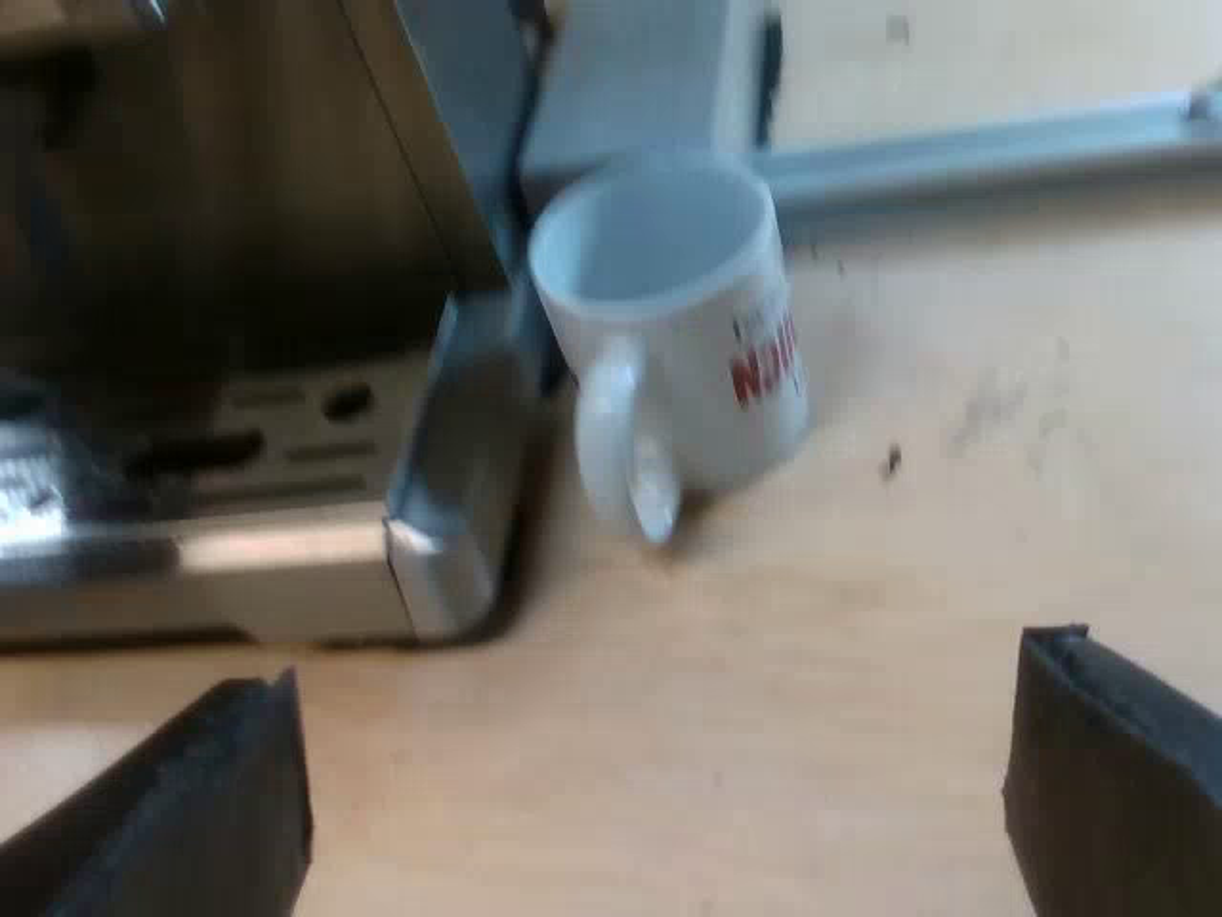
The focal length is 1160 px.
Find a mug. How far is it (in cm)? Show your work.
Pixel: (655, 256)
Edges: (634, 163), (713, 490)
Size in pixels = √((713 - 634)² + (490 - 163)²) = 336 px
Actual size ≈ 11.3 cm
Depth = focal length × actual size / size in pixels = 1160 × 11.3 / 336 = 39.0 cm
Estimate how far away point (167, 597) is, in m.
0.40
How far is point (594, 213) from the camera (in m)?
0.39
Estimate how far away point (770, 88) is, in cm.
57.2
